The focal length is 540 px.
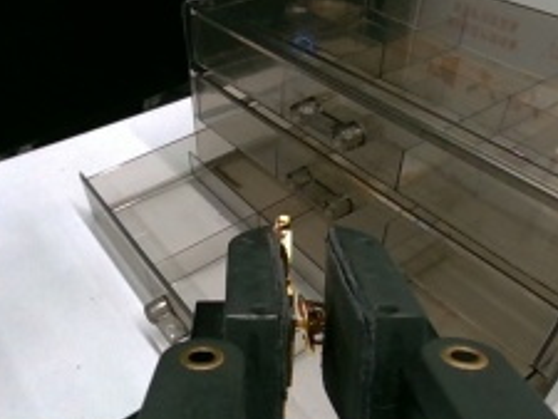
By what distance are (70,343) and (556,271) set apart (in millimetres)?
198

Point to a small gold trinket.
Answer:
(286, 266)

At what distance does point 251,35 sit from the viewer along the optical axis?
251mm

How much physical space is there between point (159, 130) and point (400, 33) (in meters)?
0.172

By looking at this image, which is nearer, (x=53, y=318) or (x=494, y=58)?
(x=53, y=318)

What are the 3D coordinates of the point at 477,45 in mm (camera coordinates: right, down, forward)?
(105, -87, 297)

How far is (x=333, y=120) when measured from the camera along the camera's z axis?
0.730ft

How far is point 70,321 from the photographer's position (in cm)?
24.9

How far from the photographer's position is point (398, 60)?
331mm

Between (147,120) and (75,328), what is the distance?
7.54 inches

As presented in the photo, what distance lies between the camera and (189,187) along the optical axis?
32.8 centimetres

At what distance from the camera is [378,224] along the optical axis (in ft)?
0.731

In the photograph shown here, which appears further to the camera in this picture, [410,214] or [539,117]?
[539,117]

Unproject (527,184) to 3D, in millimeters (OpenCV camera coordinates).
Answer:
(73, -7, 162)

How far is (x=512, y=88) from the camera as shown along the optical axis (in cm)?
28.3

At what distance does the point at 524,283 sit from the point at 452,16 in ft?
0.609

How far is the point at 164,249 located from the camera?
11.23 inches

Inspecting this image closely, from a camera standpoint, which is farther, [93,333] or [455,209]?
[93,333]
